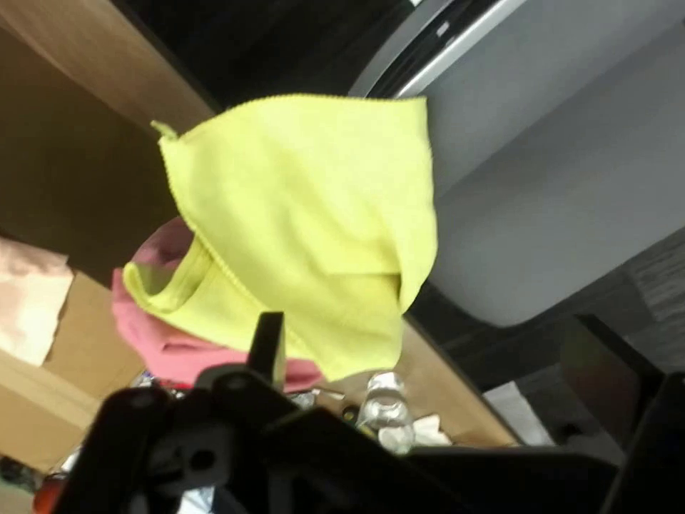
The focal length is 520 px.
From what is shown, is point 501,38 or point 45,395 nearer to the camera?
point 501,38

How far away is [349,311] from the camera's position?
32.0 centimetres

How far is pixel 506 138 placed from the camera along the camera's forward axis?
0.298 meters

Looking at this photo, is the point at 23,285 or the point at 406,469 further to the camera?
the point at 23,285

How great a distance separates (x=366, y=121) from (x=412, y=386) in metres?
0.715

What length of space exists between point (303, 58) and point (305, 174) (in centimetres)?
109.8

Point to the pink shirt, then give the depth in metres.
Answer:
(175, 350), 0.322 metres

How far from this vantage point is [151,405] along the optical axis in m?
0.104

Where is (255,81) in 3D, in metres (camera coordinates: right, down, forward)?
(-0.224, -0.447, 1.334)

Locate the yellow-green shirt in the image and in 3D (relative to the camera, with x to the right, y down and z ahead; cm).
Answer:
[311, 200], at (-1.8, -3.2, 29.6)

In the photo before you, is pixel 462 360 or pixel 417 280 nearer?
pixel 417 280

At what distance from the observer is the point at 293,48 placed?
1.278m

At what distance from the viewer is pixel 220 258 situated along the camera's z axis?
0.273 m

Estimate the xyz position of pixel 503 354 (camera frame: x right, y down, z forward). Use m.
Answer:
(0.542, 0.329, 1.783)

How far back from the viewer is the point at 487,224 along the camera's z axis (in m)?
0.887

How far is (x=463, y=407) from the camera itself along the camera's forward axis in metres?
0.919

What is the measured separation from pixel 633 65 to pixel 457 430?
64.7 cm

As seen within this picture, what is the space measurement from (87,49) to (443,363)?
677 millimetres

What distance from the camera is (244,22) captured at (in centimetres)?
125.2
